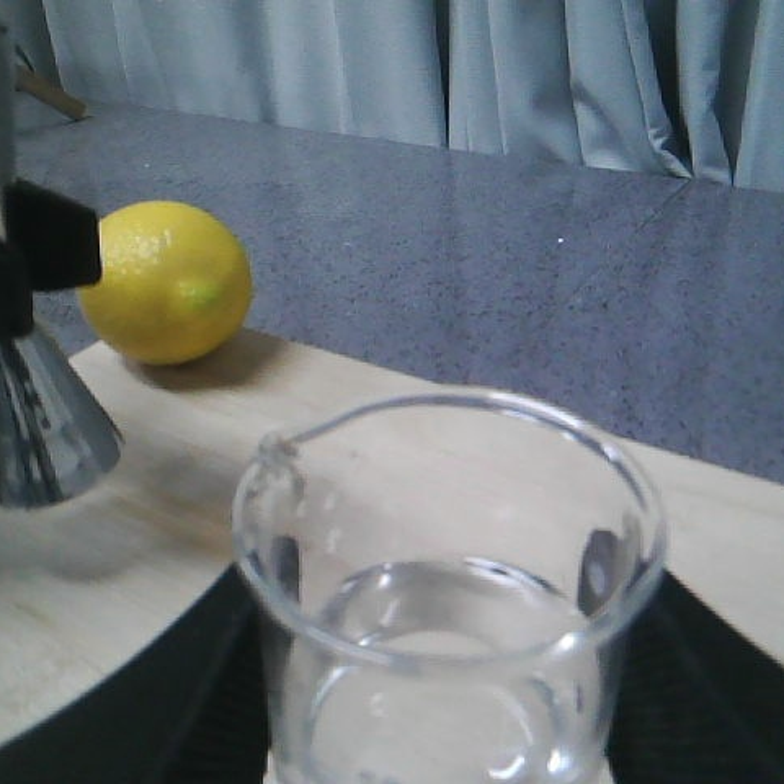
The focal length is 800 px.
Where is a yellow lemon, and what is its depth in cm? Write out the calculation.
Location: (170, 298)
Edge pixels: (145, 361), (191, 206)
Apparent size = √((191 − 145)² + (361 − 206)²) = 162 px
Physical size ≈ 6.4 cm
Distance from the camera = focal length × physical size / apparent size = 800 × 6.4 / 162 = 31.6 cm
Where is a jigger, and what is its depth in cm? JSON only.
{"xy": [46, 440], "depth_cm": 22.0}
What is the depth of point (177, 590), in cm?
23.4
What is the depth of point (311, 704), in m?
0.089
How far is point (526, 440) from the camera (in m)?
0.107
